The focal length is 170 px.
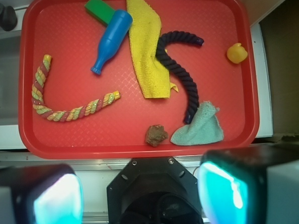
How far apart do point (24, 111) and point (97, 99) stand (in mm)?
122

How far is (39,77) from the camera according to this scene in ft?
0.851

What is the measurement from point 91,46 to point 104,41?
0.119 ft

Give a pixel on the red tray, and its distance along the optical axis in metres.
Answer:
[89,139], 0.271 metres

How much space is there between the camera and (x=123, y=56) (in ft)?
0.934

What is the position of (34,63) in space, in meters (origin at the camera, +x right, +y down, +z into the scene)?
(-0.201, -0.085, 0.273)

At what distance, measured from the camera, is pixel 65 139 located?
268mm

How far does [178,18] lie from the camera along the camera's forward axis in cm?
29.9

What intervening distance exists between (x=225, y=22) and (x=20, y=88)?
38.0cm

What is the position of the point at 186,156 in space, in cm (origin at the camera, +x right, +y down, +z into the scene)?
(6.2, 7.5, 27.9)

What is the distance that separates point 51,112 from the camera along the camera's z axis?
0.848 feet

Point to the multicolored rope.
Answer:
(69,114)

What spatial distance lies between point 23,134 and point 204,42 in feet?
1.132

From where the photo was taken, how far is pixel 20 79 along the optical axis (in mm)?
256

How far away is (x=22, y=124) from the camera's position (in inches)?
9.82

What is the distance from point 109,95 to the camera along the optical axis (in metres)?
0.271
